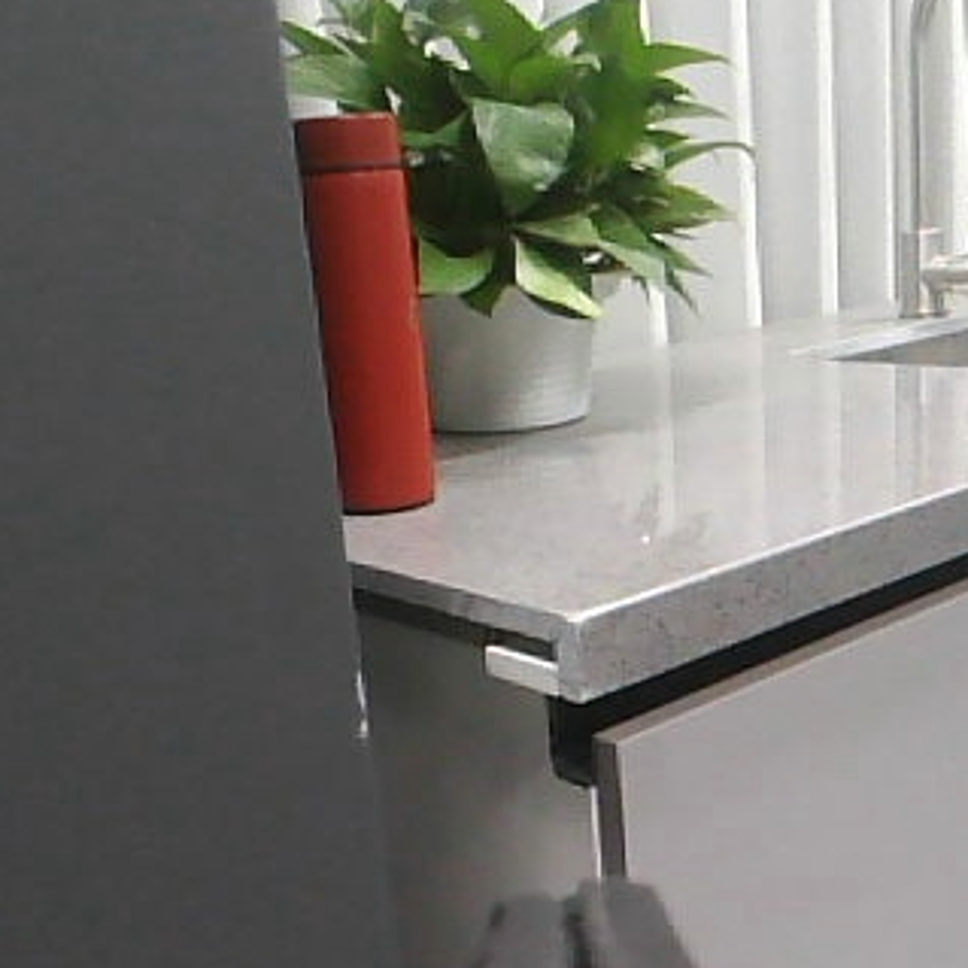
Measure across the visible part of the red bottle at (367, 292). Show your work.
True size ~ 23.8 cm
Edge pixels: (347, 117), (392, 512)
Size in pixels = sqrt((392 - 347)**2 + (512 - 117)**2) = 398 px
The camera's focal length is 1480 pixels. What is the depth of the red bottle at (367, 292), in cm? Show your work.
Distance from the camera = focal length * true size / size in pixels = 1480 * 23.8 / 398 = 88.5 cm
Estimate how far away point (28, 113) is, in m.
0.448
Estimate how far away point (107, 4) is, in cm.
46.2
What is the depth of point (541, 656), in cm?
70.8
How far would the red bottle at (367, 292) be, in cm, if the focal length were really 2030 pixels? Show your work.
Distance from the camera = focal length * true size / size in pixels = 2030 * 23.8 / 398 = 121.4 cm
